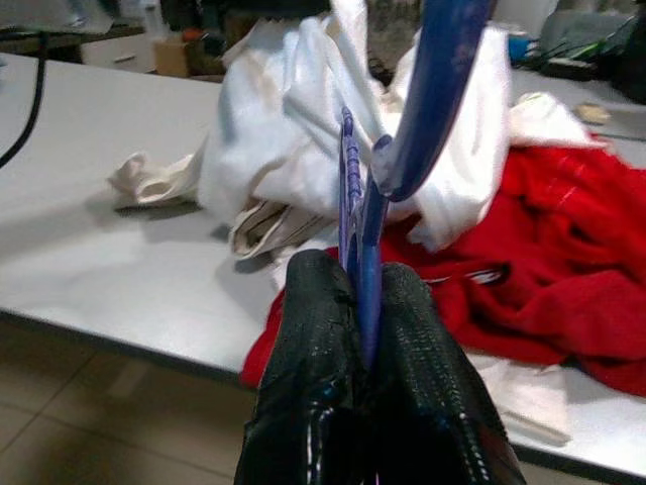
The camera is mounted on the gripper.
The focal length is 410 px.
Distance of pixel (387, 294) from the lens?
Options: 2 inches | 1 inch | 3 inches
3 inches
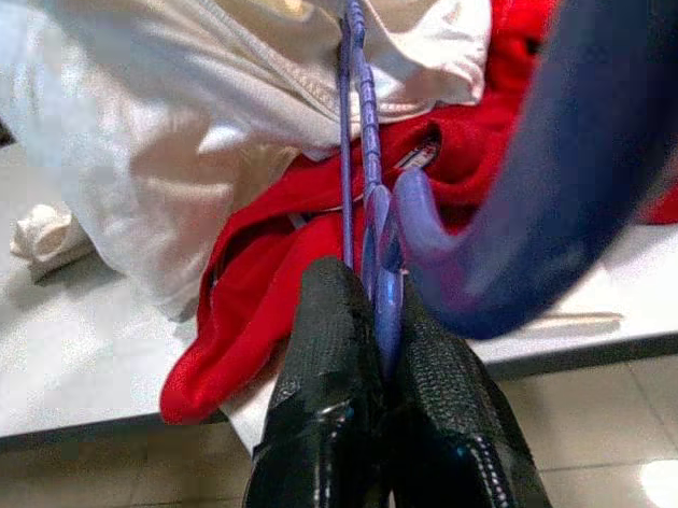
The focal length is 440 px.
Distance of pixel (538, 298) from the lens?
Options: 2 inches | 4 inches | 9 inches | 19 inches
2 inches
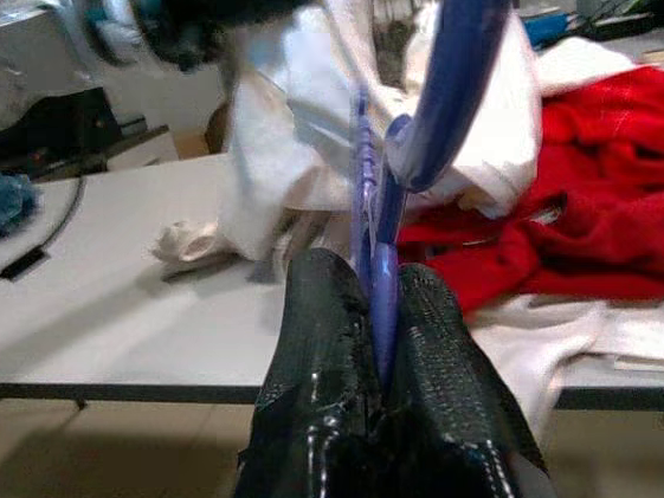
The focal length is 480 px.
Distance of pixel (413, 319) from the lens?
Options: 3 inches | 1 inch
3 inches
